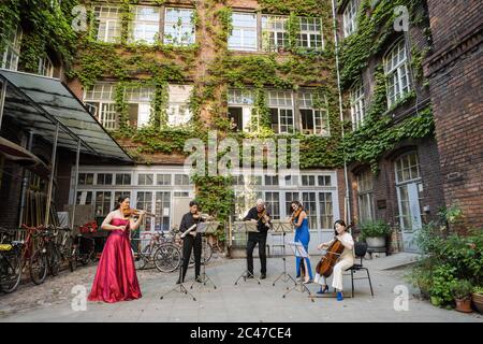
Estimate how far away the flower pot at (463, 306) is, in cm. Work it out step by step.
Endpoints: (455, 306), (472, 306)
Real size ≈ 23.7 cm
Size in the image = 472 − 455 = 17 px
Focal length ≈ 300 px
Depth = focal length × real size ÷ size in the image = 300 × 23.7 ÷ 17 = 418.2 cm
